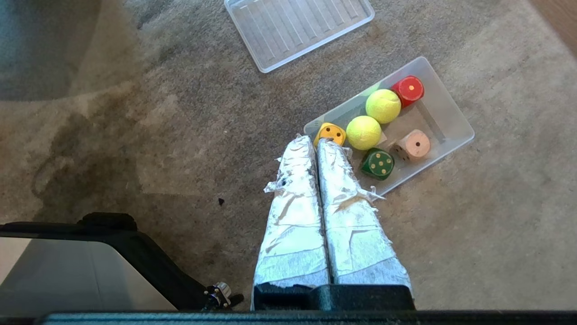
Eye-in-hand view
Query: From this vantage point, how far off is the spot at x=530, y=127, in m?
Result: 0.608 meters from the camera.
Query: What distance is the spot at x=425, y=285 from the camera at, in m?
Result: Looks like 0.582 meters.
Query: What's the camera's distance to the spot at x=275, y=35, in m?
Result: Around 0.614 meters.
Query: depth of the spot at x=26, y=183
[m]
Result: The spot at x=26, y=183 sits about 0.592 meters away.
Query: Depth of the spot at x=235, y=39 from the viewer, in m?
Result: Maybe 0.614 meters.
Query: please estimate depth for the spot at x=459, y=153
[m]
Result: About 0.601 meters.
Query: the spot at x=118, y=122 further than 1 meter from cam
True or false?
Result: False
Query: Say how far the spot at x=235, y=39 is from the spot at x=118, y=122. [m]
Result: Roughly 0.301 meters.
